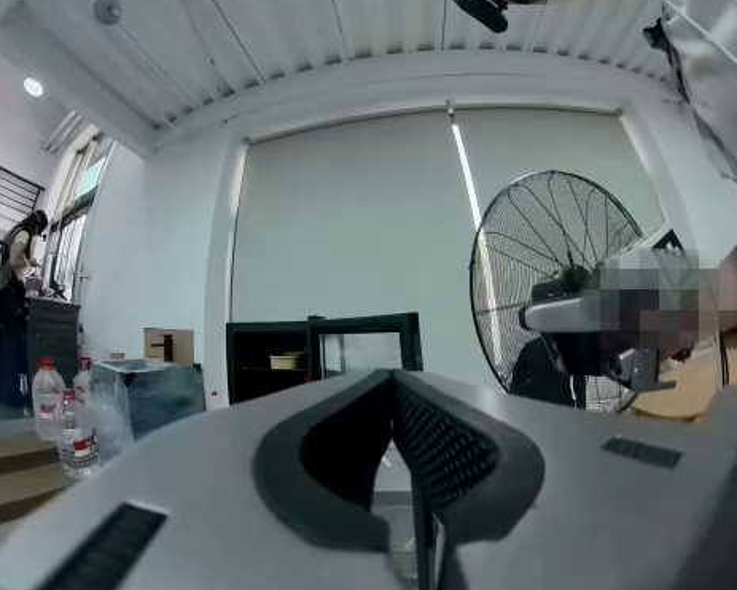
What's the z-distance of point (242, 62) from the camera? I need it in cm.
Approximately 123.3 centimeters.
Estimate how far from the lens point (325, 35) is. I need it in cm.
Approximately 110.4 centimeters.
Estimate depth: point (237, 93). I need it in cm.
Approximately 151.2 centimeters.
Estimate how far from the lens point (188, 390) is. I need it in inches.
Approximately 47.7 inches.
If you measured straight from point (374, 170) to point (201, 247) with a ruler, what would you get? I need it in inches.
Approximately 53.0 inches.
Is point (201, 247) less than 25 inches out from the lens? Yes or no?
No.
